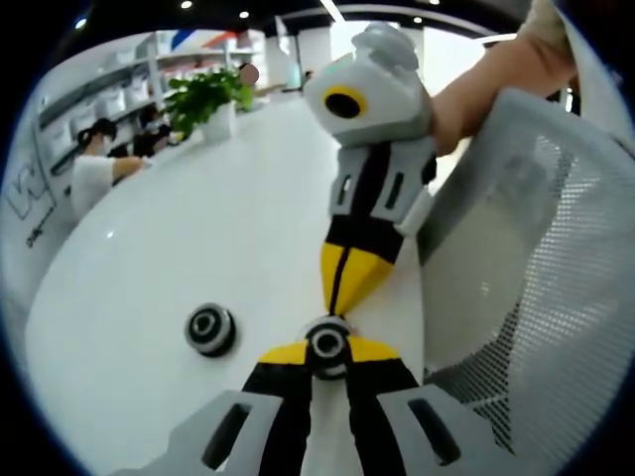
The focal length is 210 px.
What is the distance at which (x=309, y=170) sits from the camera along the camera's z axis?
33.8 cm

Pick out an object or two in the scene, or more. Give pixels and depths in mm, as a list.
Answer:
- held wheel [327, 342]: 126 mm

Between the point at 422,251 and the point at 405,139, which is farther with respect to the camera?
the point at 422,251

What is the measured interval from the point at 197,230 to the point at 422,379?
11.72 inches

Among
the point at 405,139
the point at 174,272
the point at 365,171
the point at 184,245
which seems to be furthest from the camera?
the point at 184,245

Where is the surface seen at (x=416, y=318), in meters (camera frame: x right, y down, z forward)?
(0.072, 0.059, 0.145)

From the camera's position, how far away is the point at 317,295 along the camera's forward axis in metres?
0.170

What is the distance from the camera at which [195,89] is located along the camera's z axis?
0.459 metres

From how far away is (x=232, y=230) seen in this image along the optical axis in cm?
24.1

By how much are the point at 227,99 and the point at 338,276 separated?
0.731 metres

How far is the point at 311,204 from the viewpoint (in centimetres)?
26.2

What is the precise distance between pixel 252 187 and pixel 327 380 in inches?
11.43

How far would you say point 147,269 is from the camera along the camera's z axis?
20.5 cm

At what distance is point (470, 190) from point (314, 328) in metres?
0.191

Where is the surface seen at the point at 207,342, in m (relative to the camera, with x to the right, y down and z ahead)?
(-0.084, 0.072, 0.123)

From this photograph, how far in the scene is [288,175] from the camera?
0.331 meters

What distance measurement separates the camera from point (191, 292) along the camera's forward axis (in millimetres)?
178

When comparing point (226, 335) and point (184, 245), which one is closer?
point (226, 335)
